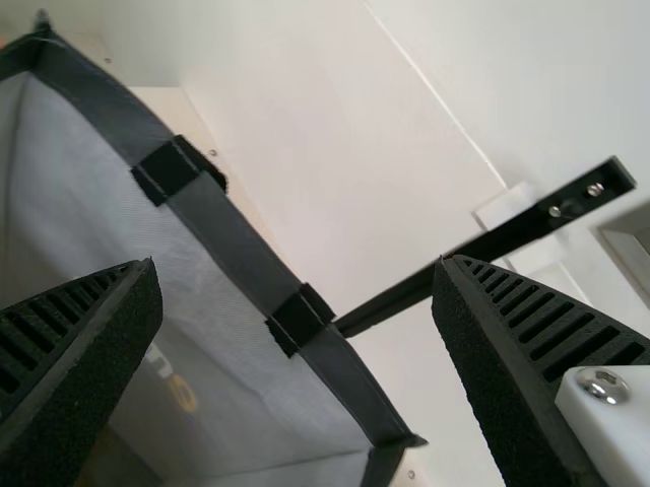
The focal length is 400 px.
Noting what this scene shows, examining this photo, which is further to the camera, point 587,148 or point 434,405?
point 434,405

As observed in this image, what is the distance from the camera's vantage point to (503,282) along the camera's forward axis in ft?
0.320

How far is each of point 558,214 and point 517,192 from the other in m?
0.051

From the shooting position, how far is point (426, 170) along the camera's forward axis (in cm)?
54.4

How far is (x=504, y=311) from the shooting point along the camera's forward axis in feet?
0.293

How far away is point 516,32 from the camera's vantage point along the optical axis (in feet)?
1.860

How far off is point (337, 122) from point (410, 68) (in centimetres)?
13.5

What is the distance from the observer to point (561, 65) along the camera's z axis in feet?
1.796

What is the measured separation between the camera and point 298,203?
0.704 meters

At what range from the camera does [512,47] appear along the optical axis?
575 mm

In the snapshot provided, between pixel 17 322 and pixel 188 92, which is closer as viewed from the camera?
pixel 17 322

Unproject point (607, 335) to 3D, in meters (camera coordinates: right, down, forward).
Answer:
(0.055, 0.018, 0.076)

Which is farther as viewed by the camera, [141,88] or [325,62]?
[141,88]

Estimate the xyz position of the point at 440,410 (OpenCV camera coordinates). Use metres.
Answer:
(0.185, 0.271, 0.642)

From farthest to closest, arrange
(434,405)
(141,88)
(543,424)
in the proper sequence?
(141,88) > (434,405) > (543,424)

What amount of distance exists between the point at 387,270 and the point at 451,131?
0.754ft

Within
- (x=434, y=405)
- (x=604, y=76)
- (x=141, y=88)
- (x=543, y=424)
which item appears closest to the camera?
(x=543, y=424)

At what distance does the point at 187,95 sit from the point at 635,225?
0.801 m

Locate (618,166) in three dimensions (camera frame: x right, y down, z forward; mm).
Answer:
(308, -80, 415)

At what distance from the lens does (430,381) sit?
638 millimetres

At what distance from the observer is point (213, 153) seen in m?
0.775

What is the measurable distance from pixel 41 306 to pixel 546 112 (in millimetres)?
653

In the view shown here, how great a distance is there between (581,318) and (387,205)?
1.715 feet
